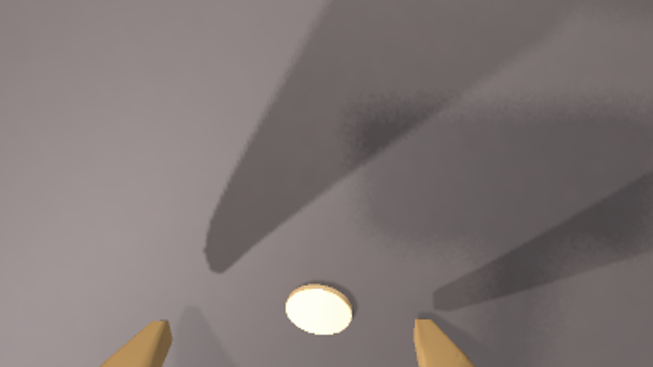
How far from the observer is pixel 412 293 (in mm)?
133

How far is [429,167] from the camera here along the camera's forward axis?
0.357 ft

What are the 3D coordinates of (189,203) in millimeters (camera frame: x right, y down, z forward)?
(-34, 4, 126)

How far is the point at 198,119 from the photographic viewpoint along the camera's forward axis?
0.362 feet

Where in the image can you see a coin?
(318, 310)

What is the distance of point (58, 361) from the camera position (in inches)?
6.97

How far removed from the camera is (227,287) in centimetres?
14.2

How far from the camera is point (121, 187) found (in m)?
0.126

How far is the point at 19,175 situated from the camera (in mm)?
129

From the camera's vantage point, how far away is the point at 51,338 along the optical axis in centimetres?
17.0
